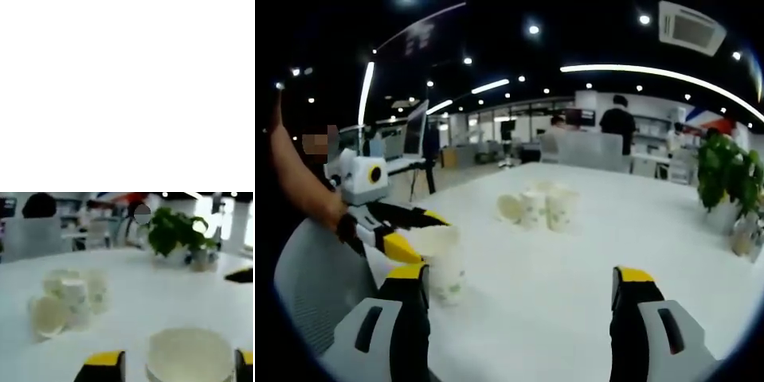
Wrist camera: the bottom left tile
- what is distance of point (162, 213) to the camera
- Around 73.3 cm
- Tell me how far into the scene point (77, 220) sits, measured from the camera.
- Around 444.9 cm
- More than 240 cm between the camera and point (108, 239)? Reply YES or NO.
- YES
